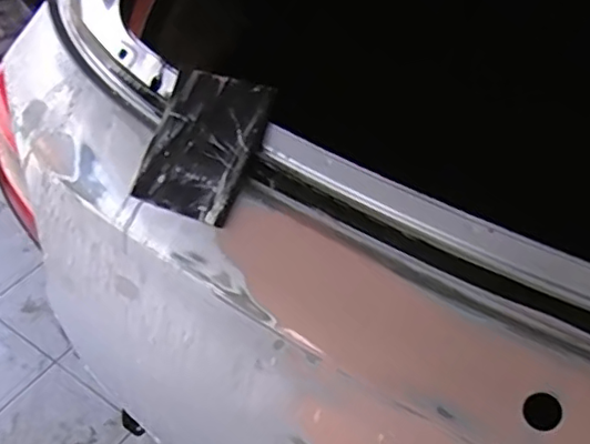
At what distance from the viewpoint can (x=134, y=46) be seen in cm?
69.4

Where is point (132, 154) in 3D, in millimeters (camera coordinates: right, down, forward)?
(-163, -67, 632)

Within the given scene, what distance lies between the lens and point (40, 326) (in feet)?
5.610

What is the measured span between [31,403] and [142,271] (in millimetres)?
1132

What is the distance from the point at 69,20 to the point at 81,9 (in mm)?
24

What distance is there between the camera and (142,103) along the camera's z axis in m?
0.657

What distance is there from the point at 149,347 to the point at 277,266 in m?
0.202

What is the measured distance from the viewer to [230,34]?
88.7 centimetres

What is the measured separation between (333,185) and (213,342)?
187 mm

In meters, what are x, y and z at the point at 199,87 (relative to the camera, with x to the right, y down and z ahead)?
(-0.095, -0.134, 0.626)

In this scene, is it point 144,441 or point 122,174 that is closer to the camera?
point 122,174

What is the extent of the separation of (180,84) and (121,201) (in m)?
0.131

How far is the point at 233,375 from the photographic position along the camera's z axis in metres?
0.594

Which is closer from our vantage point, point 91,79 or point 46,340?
point 91,79

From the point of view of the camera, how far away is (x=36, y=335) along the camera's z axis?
1.674 meters

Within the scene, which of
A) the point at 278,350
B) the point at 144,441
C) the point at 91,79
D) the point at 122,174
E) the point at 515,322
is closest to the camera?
the point at 515,322

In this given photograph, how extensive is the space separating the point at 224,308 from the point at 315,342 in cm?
9.4

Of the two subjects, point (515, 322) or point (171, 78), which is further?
point (171, 78)

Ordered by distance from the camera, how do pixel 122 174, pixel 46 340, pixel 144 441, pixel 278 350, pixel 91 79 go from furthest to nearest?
pixel 46 340, pixel 144 441, pixel 91 79, pixel 122 174, pixel 278 350

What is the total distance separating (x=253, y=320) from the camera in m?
0.552

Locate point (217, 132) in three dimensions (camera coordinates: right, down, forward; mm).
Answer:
(-73, -85, 599)

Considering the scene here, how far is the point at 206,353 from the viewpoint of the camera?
60.6 centimetres

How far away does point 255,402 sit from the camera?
1.937 ft
